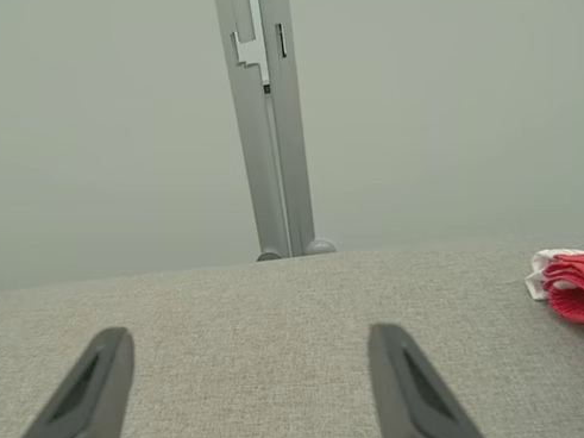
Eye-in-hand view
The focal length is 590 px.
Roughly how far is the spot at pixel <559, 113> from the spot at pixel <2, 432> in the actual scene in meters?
0.648 meters.
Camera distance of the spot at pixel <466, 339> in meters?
0.321 meters.
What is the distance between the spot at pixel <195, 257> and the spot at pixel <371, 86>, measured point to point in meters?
0.304 meters.
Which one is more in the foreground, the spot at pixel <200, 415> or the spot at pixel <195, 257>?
The spot at pixel <200, 415>.
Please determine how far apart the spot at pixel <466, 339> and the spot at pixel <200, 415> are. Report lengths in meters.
0.148 meters.
